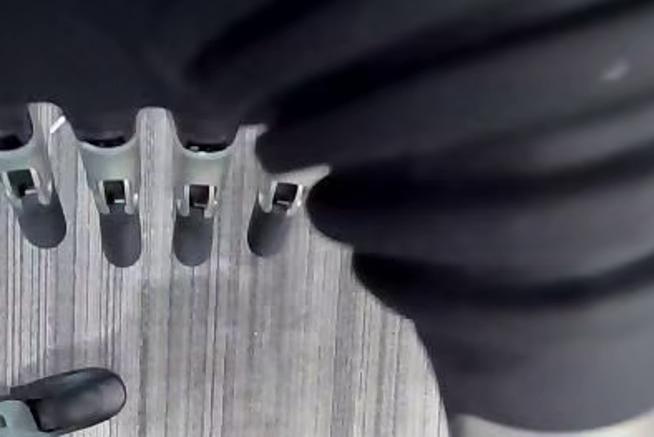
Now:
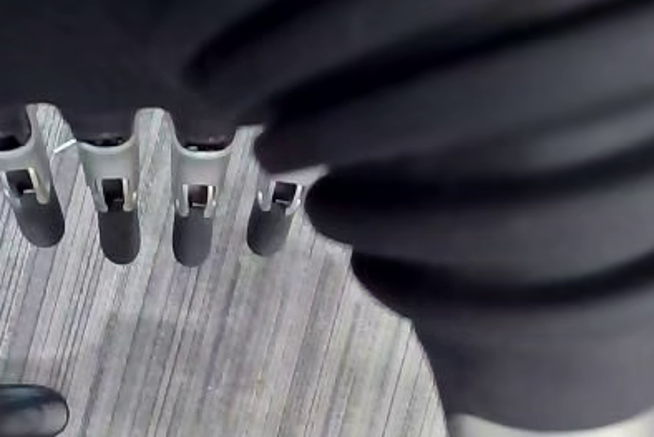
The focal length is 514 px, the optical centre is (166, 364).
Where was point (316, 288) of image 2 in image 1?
hidden
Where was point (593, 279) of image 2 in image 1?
on the gripper
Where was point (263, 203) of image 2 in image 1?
on the gripper
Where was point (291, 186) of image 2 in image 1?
on the gripper
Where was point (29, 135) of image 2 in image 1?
on the gripper
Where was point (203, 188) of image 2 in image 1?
on the gripper
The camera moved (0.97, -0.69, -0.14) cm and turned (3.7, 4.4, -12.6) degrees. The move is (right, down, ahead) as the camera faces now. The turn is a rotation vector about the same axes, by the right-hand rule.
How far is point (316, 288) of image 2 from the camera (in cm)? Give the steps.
Same point in image 1: hidden, so can't triangulate
Estimated depth ~ 63.8 cm
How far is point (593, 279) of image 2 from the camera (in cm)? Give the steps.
Same point in image 1: it moves with the camera, so can't triangulate
Estimated depth ~ 5.7 cm
